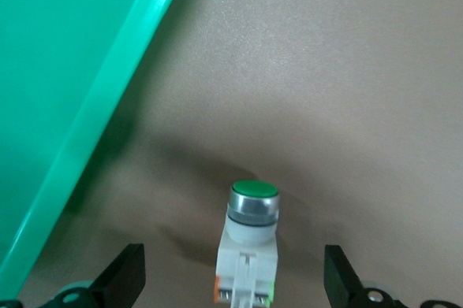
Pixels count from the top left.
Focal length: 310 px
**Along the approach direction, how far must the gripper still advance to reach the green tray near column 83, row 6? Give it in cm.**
0.8 cm

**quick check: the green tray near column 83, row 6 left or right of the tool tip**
left

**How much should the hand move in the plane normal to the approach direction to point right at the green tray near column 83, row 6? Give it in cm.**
left 8.1 cm, up 13.1 cm

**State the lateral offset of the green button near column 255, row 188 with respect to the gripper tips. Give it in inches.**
right 0.4 in

